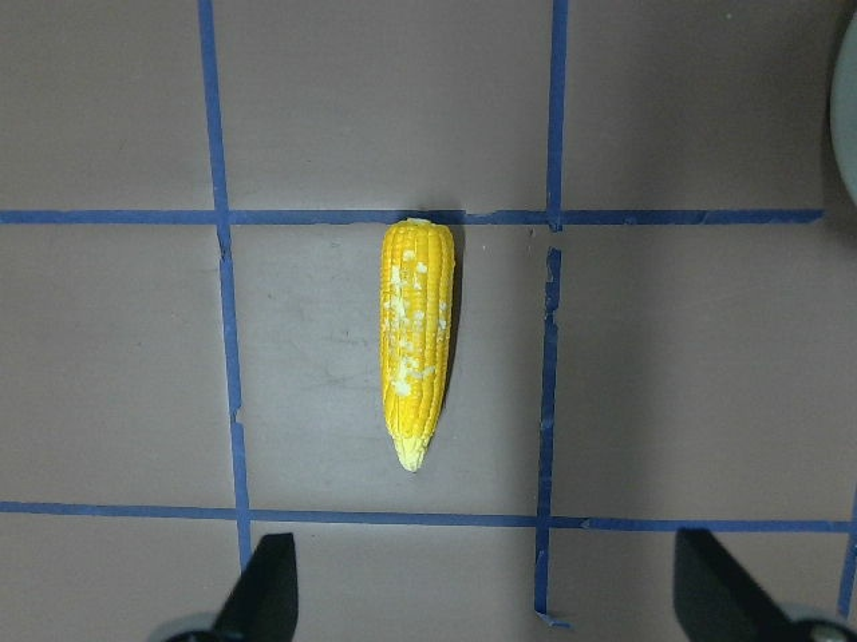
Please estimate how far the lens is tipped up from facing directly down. 14 degrees
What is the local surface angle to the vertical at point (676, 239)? 90 degrees
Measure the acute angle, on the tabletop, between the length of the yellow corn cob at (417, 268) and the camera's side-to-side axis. 88 degrees
